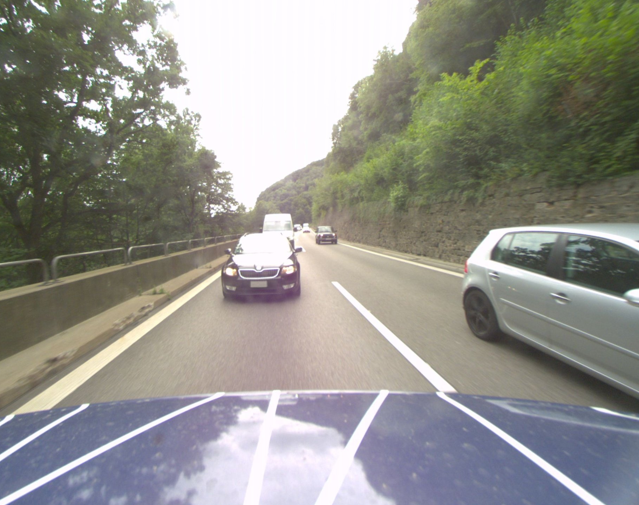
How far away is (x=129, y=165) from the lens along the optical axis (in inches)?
781

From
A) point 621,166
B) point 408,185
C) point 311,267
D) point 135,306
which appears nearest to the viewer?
point 135,306

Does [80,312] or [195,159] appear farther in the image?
[195,159]

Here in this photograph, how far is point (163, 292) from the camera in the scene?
7796 millimetres

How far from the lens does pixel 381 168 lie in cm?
2279

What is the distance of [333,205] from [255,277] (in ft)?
143

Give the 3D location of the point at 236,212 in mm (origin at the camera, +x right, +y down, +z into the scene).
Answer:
(-14132, -6711, 52010)

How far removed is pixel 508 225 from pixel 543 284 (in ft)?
17.7

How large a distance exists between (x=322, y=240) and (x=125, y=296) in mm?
24561

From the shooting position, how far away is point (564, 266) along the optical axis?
5066mm

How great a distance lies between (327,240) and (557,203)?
22569mm

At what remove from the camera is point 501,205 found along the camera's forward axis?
1015cm

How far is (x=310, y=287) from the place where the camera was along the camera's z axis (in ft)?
29.4

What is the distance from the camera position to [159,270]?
8.20 metres

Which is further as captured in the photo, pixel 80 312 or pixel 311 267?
pixel 311 267

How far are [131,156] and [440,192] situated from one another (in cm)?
1897

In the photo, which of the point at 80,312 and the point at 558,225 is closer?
the point at 80,312

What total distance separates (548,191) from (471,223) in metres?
3.05

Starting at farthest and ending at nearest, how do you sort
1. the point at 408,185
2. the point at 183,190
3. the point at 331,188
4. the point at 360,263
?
the point at 331,188
the point at 183,190
the point at 408,185
the point at 360,263

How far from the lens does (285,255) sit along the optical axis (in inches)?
379

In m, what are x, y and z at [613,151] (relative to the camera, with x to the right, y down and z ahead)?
(5.90, -2.09, 7.25)

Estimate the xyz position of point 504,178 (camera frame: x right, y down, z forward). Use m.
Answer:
(5.34, -2.21, 10.10)

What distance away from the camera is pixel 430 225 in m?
14.3
